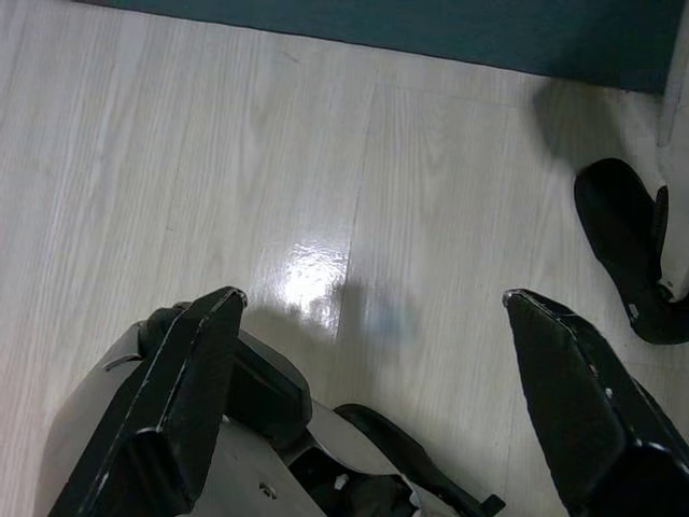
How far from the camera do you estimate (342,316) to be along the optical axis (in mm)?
457

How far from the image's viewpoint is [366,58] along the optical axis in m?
0.489

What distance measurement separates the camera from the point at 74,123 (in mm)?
452

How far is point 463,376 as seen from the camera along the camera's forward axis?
455 millimetres

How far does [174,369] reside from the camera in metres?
0.074

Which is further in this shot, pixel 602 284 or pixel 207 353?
pixel 602 284

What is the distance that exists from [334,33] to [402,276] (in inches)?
10.85

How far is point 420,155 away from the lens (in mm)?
480

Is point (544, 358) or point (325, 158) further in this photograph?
point (325, 158)

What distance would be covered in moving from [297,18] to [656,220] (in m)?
0.411

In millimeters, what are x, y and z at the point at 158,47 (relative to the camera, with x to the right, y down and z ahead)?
(-204, -224, 468)

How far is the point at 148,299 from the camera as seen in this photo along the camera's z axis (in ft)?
1.433

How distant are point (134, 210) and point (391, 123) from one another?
0.287 metres

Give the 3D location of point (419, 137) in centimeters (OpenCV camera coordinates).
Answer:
(7.9, -13.1, 48.2)

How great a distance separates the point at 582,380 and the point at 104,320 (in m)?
0.457

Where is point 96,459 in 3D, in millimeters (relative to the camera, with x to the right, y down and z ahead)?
(-36, 29, 62)

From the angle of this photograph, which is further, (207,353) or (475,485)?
(475,485)

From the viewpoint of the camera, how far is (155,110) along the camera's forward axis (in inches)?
18.08

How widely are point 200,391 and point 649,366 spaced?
52.0 cm

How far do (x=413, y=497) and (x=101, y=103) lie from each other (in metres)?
0.470

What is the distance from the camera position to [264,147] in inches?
18.31
